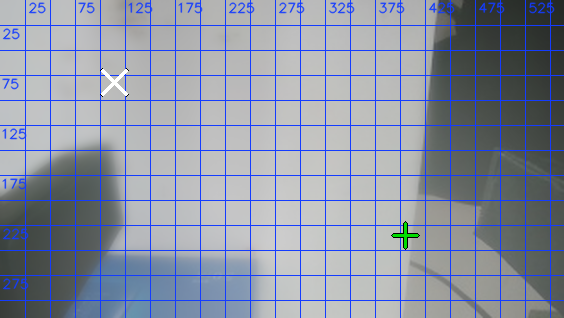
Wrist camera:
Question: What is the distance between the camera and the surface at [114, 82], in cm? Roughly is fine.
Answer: 29 cm.

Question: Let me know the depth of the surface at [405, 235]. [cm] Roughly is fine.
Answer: 34 cm.

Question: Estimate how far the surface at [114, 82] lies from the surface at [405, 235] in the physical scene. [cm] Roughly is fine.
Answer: 28 cm.

